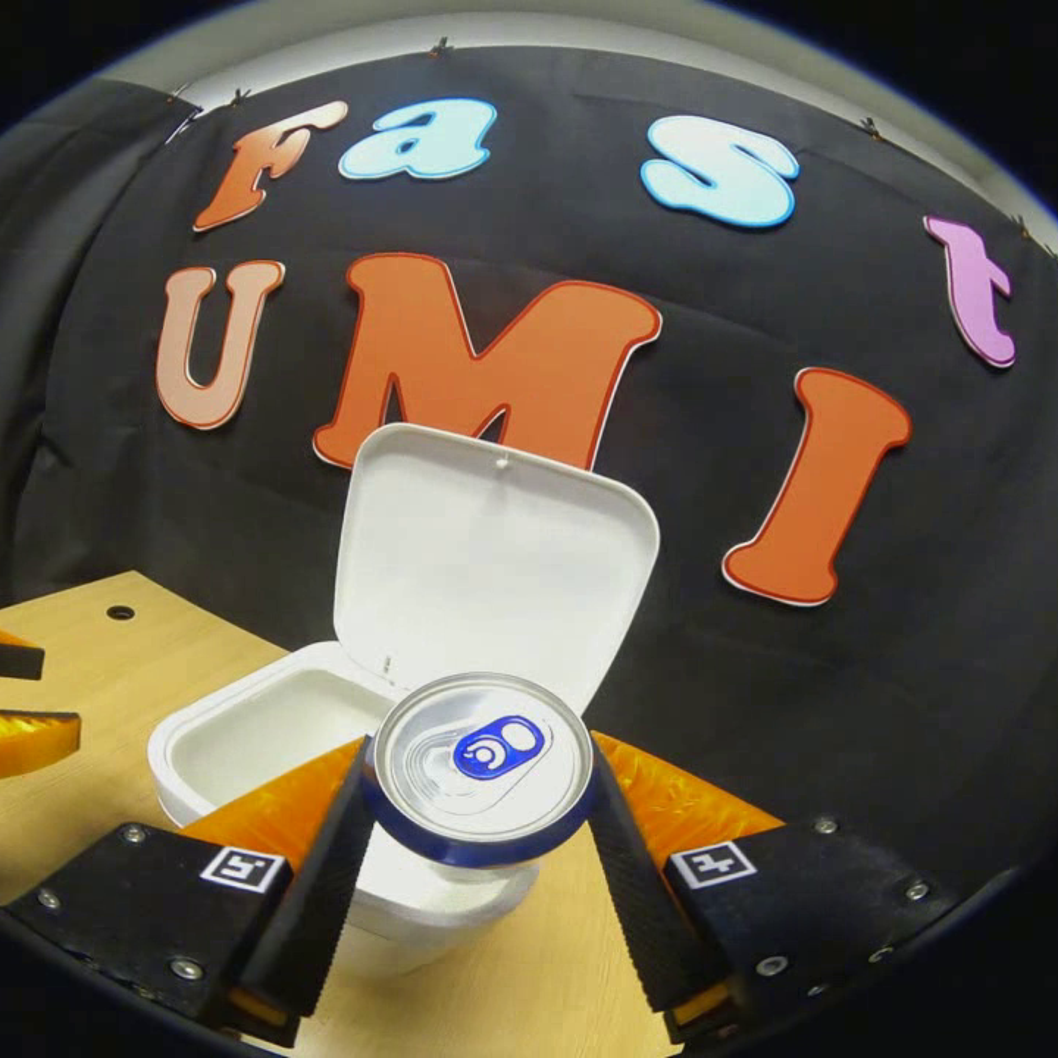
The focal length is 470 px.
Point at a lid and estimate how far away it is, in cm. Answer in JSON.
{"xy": [498, 545], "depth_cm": 25.6}
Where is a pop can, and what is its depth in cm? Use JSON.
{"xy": [478, 766], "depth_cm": 11.8}
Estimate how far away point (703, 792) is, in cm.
9.6
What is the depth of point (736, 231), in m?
0.306
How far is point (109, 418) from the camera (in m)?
0.579
